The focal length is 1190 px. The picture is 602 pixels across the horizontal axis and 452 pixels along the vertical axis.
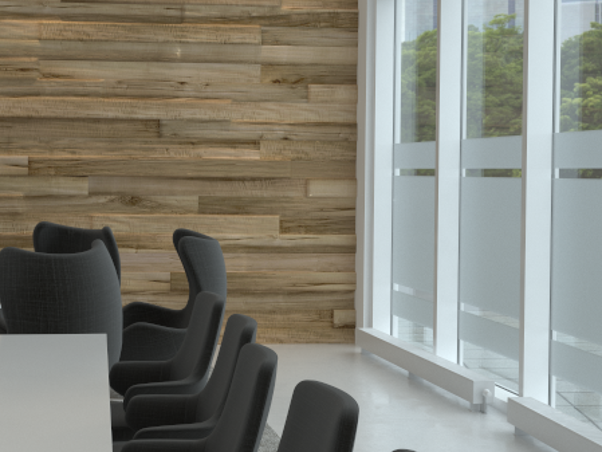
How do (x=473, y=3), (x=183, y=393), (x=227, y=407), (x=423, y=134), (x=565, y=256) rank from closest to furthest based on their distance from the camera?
(x=227, y=407), (x=183, y=393), (x=565, y=256), (x=473, y=3), (x=423, y=134)

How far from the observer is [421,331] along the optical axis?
9780 mm

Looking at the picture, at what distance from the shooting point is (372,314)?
10.5 meters

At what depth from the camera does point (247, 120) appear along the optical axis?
10580 mm

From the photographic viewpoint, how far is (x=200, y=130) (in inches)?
413

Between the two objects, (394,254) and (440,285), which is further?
(394,254)

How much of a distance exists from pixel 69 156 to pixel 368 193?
8.68ft

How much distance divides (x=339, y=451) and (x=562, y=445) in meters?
3.78

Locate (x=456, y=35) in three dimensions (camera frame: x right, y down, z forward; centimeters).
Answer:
(117, -143, 891)

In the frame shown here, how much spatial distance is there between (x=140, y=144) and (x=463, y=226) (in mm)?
3135

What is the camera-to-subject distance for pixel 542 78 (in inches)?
291

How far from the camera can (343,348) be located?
1049cm

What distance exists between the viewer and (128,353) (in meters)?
7.34

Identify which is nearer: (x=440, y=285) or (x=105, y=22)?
(x=440, y=285)

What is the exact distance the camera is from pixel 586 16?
6938 mm

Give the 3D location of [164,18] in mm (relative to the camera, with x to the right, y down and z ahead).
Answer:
(-1210, -1838, 10443)

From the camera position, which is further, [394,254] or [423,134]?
[394,254]

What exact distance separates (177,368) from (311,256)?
513cm

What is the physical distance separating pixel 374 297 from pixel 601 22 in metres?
4.26

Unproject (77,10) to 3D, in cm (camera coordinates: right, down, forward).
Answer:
(-196, -189, 1033)

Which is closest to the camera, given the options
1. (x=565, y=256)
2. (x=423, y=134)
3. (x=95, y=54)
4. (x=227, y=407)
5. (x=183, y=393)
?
(x=227, y=407)

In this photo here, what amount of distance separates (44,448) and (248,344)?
825 millimetres

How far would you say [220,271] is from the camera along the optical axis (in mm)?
7606
